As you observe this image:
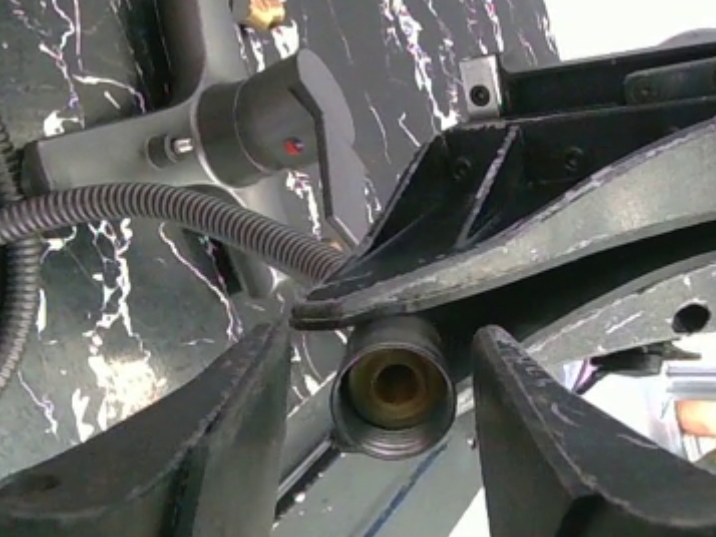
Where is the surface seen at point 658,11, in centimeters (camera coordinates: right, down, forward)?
(31.2, -26.7, 78.7)

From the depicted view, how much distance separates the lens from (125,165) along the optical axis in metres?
0.34

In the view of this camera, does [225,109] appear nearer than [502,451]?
No

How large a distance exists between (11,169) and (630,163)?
264mm

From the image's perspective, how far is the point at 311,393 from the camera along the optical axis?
47.7 centimetres

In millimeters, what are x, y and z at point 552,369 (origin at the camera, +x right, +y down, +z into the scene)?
(42, 22, 168)

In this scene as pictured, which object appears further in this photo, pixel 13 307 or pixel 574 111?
pixel 13 307

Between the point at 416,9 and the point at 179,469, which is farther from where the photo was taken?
the point at 416,9

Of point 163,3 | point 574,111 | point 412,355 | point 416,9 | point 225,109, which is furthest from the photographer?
point 416,9

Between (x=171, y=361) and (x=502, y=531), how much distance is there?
0.32 metres

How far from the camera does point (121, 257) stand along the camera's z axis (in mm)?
380

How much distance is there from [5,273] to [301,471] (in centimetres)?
21.0

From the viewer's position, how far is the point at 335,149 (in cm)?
32.7

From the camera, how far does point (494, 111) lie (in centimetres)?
20.5

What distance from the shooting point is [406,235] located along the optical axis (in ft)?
0.57

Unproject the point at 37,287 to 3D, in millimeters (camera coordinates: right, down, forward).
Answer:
(-135, 8, 336)

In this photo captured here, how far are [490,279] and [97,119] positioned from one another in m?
0.28

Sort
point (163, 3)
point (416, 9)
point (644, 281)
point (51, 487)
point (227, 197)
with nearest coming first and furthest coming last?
1. point (51, 487)
2. point (644, 281)
3. point (163, 3)
4. point (227, 197)
5. point (416, 9)

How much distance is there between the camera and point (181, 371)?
1.323 ft

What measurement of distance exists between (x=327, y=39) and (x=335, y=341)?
19.8 centimetres

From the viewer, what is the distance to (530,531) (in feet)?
0.28

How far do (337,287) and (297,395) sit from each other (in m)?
0.32

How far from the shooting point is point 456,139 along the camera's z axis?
0.655 ft
